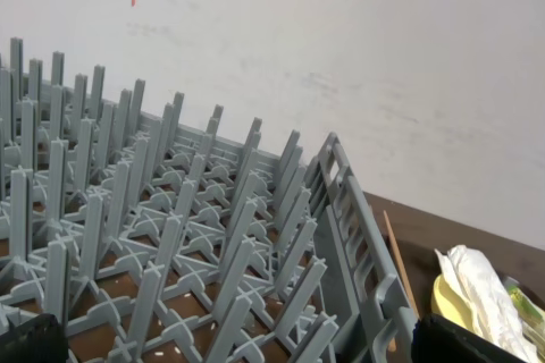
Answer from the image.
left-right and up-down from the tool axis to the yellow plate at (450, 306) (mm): 238 right, then 207 down
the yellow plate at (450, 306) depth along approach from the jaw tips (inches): 10
